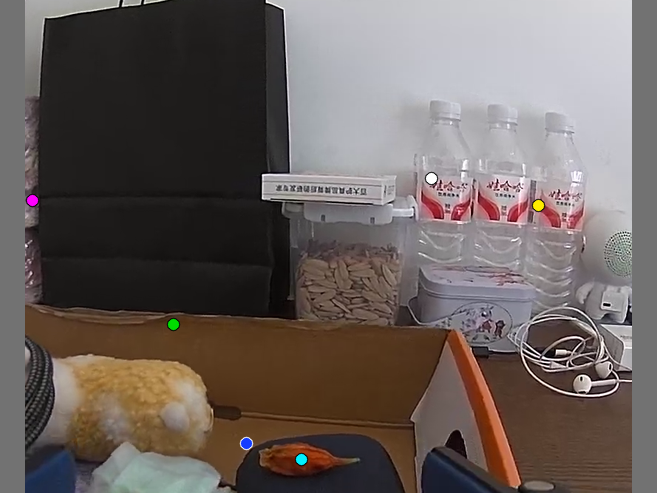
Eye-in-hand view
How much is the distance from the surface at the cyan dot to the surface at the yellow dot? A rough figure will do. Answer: 0.42 metres
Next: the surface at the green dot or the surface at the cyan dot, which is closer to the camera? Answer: the surface at the cyan dot
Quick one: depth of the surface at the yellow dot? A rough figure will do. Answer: 0.54 metres
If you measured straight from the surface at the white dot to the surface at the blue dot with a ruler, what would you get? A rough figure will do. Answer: 0.34 metres
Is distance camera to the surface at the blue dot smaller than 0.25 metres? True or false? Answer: false
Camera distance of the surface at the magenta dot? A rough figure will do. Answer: 0.54 metres
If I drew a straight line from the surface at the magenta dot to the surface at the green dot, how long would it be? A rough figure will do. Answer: 0.31 metres
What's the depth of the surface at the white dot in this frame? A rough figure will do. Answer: 0.55 metres
